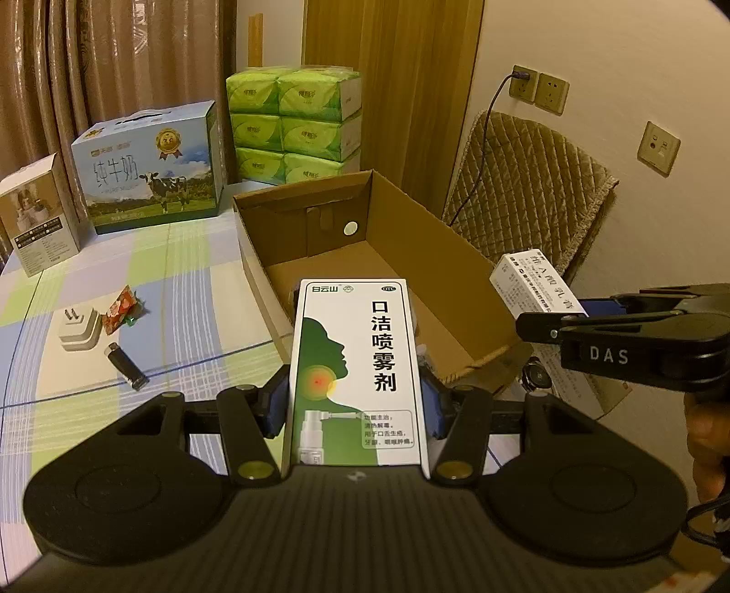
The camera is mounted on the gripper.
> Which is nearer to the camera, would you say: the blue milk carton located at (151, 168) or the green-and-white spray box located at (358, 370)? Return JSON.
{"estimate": "green-and-white spray box"}
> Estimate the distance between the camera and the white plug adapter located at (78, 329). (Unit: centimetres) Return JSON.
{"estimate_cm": 34.4}
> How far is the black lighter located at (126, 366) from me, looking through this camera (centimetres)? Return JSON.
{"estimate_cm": 34.0}
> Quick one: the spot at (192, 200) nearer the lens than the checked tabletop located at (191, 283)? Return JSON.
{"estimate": false}
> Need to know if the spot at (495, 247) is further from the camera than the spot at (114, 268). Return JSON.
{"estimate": true}
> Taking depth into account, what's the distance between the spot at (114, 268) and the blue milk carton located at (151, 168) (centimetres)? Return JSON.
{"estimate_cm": 18.5}
